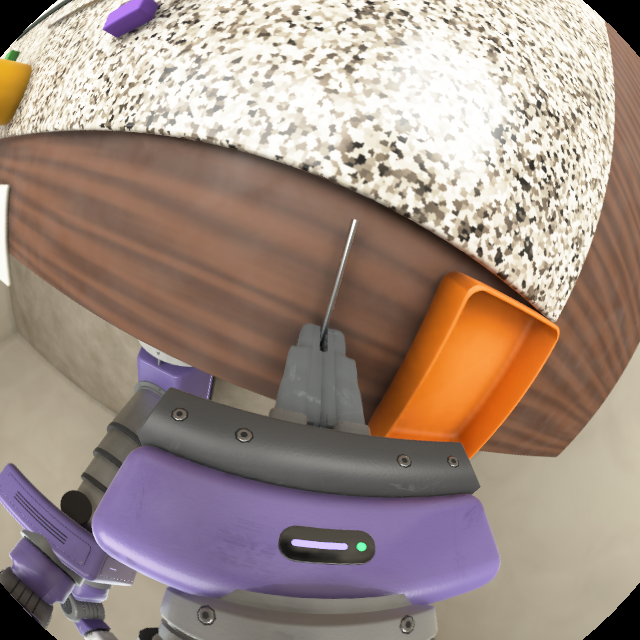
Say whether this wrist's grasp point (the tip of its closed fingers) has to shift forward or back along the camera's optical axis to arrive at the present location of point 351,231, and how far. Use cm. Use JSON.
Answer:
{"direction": "back", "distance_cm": 3.2}

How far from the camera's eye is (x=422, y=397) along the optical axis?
178mm

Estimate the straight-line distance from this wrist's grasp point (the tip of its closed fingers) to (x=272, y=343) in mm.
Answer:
33

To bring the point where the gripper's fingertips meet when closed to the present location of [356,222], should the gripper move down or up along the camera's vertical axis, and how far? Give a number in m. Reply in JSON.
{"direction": "up", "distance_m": 0.065}

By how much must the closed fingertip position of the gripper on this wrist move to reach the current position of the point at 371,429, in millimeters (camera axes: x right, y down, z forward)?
(40, 68, 24)

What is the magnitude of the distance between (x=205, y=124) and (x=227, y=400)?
49.45 inches

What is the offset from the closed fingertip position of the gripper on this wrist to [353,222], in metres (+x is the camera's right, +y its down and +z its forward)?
(0.018, -0.065, -0.034)

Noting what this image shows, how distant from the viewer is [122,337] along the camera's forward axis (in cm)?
104.4

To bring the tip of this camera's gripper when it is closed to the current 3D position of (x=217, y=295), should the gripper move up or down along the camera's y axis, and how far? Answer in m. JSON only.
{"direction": "up", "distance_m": 0.032}

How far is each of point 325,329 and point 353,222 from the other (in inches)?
2.41

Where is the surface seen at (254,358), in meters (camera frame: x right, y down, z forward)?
(-0.046, 0.027, 0.170)

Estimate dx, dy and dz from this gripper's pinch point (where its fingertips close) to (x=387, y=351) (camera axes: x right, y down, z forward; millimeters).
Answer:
(47, 5, 12)

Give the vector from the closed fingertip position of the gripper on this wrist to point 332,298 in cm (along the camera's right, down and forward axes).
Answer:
(0.8, -2.8, -1.8)

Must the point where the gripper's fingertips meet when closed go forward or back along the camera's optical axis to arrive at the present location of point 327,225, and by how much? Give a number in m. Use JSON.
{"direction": "back", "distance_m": 0.020}

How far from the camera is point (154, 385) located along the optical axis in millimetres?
667

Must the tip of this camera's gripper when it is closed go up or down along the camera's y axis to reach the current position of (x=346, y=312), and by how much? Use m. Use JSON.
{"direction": "up", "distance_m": 0.021}

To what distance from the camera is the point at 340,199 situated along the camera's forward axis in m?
0.13

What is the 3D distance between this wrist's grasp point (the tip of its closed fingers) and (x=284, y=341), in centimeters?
2.5

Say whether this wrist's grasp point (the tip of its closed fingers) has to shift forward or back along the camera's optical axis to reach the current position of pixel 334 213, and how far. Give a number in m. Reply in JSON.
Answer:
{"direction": "back", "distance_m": 0.023}
